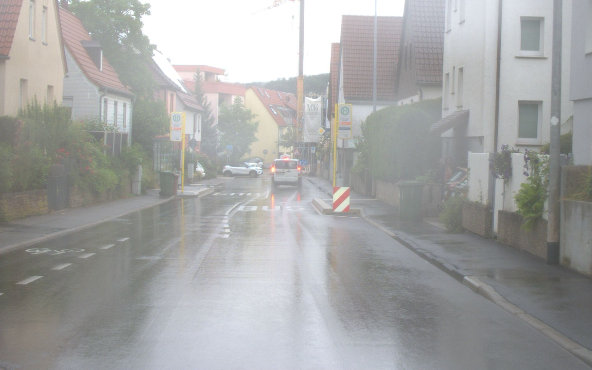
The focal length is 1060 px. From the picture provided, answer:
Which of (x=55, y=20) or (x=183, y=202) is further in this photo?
(x=183, y=202)

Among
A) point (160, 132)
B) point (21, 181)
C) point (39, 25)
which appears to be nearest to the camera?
point (21, 181)

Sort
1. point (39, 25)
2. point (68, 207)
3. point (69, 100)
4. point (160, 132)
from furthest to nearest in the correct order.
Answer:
point (160, 132) → point (69, 100) → point (39, 25) → point (68, 207)

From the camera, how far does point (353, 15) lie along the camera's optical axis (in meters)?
66.3

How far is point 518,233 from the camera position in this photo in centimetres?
1772

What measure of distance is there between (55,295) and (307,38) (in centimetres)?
1105

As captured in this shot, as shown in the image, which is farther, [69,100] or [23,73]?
[69,100]

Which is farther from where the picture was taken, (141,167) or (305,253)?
(141,167)

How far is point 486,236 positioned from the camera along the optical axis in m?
20.4

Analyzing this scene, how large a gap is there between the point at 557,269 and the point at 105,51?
135 ft

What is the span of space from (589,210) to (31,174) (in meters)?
16.9

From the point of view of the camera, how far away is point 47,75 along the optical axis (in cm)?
3594

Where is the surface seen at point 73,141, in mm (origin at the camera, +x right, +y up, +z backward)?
(-7215, 1295, -34639)

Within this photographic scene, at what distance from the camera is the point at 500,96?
3164cm

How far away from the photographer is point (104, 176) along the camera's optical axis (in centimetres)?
3574

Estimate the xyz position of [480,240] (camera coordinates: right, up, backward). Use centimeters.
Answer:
(345, -108, -1955)

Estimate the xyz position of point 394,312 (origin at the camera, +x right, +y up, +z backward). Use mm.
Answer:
(2992, -3894, -31494)

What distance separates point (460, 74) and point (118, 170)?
1299cm

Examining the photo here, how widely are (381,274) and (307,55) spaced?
6.90m

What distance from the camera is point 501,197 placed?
19.9 meters

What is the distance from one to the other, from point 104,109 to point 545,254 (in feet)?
114

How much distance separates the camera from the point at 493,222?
19871 millimetres

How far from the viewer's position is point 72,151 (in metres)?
33.8
